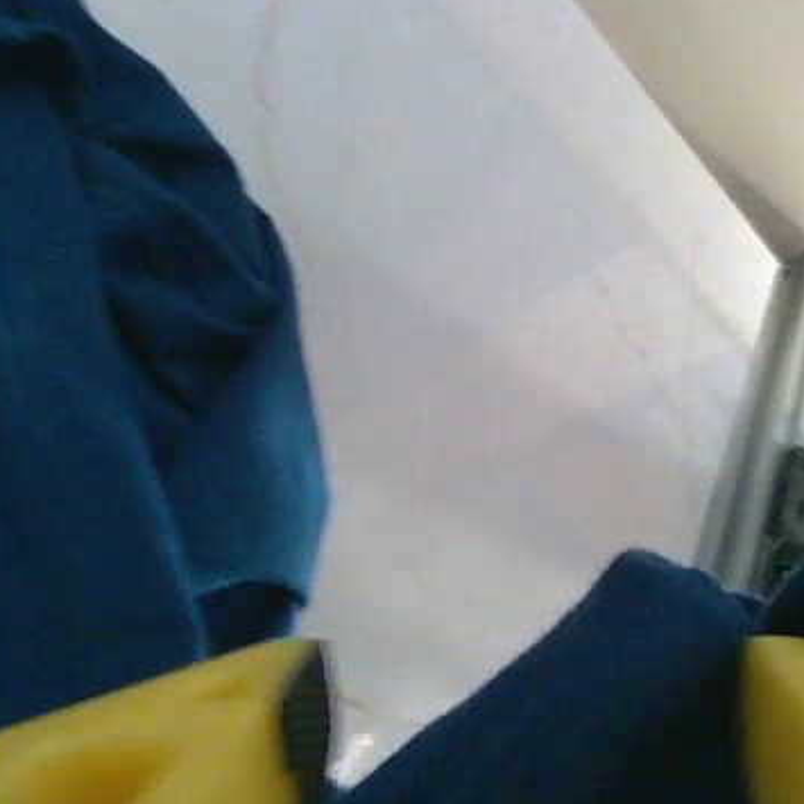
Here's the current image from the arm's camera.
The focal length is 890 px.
Query: How far does the hand need to go straight ahead to be even with the navy cloth near [62, 490], in millimetres?
Result: 112 mm
